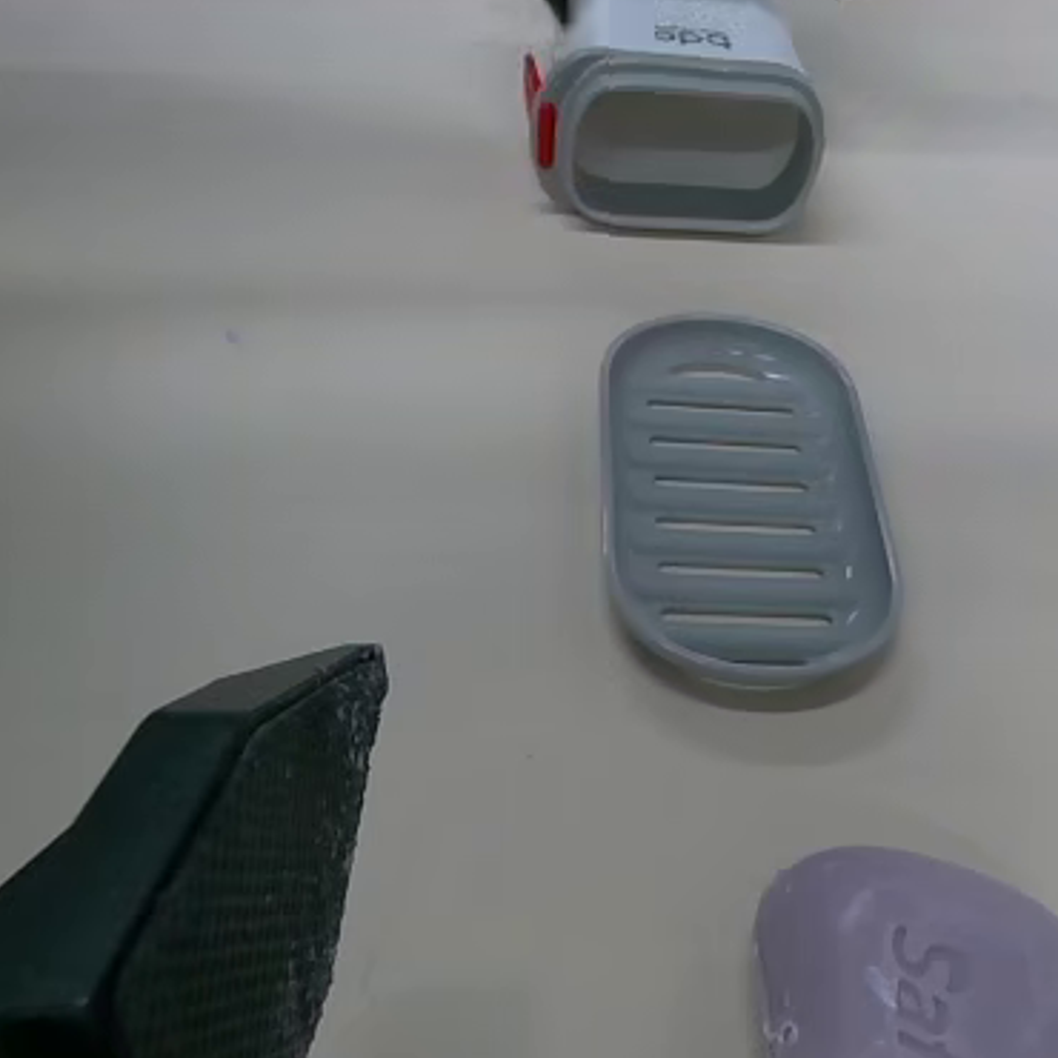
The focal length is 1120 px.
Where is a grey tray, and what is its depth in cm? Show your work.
Position in the image: (747, 530)
Edges: (607, 503), (882, 503)
Size in pixels = 882 - 607 = 275 px
Physical size ≈ 5.4 cm
Depth = focal length · physical size / size in pixels = 1120 · 5.4 / 275 = 22.0 cm
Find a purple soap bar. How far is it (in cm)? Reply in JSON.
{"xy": [930, 1002], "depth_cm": 13.9}
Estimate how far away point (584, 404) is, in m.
0.24
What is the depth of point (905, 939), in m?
0.14
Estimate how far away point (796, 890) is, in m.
0.15
